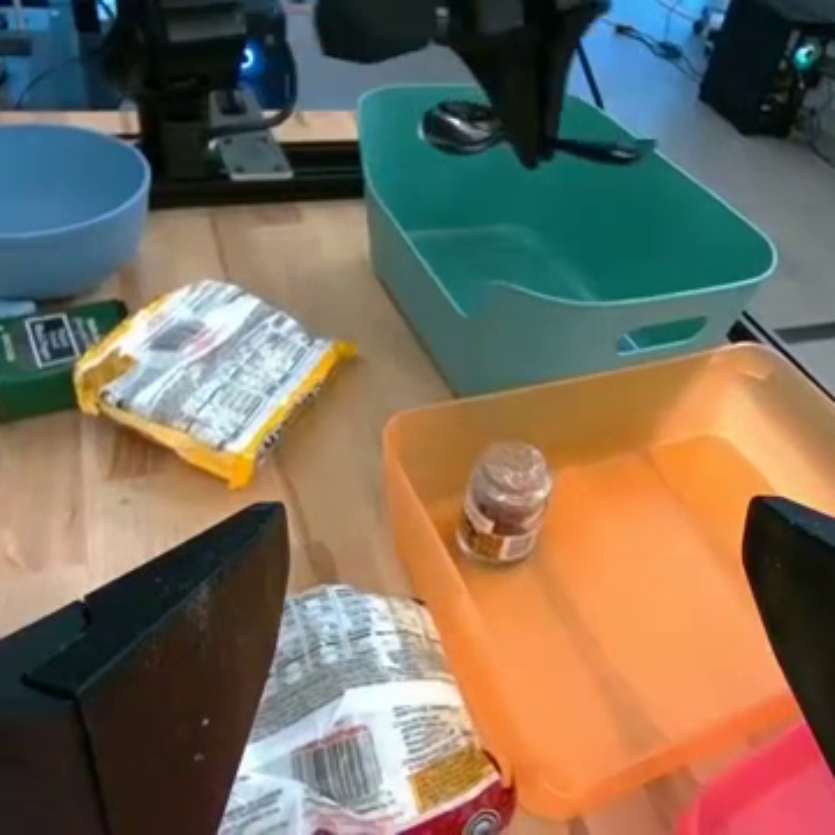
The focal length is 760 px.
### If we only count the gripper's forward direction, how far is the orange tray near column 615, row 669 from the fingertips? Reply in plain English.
About 19.5 cm, forward only.

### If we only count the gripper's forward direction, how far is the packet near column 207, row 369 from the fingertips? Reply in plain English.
About 29.4 cm, forward only.

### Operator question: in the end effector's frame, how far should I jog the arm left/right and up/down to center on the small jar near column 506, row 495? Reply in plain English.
It's 0.9 cm right and 10.5 cm down in the gripper's frame.

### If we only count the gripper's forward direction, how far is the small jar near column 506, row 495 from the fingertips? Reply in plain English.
About 22.3 cm, forward only.

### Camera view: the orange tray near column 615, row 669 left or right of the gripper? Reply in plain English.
My answer: right.

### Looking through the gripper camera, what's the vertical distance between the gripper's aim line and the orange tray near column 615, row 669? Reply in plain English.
18.3 cm down in the wrist view.

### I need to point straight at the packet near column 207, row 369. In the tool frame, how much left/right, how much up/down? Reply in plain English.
To center the packet near column 207, row 369 on the tool axis, the gripper moves 15.0 cm left and 6.6 cm down.

